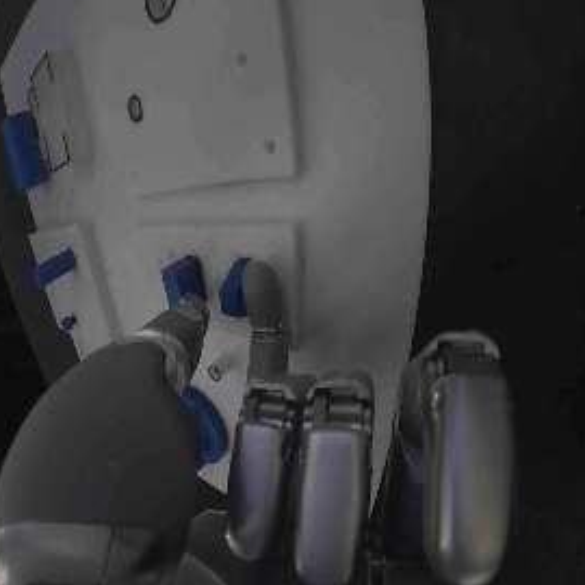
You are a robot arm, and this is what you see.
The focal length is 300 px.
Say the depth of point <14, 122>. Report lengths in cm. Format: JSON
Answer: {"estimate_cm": 16.8}
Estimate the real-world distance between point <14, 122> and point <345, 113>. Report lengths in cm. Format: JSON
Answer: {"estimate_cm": 27.0}
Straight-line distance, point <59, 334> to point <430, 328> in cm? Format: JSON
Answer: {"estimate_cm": 46.3}
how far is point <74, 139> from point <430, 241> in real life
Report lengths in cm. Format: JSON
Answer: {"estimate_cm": 21.4}
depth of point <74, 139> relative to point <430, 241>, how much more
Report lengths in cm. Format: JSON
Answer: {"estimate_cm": 4.4}
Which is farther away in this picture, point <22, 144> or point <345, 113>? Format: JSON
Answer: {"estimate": "point <22, 144>"}
